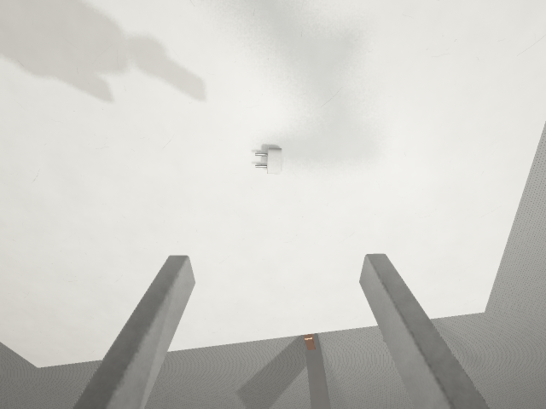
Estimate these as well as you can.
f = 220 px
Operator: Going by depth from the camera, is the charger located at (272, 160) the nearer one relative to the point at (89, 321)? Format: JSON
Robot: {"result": true}
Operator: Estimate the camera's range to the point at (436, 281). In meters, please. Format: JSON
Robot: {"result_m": 0.474}
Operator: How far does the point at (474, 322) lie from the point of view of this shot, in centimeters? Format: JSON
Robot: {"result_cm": 184.7}
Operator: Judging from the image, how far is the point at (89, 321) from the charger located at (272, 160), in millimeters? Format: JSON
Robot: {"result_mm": 646}
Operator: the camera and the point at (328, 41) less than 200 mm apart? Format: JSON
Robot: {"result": false}
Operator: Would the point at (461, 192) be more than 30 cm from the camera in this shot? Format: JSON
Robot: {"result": true}
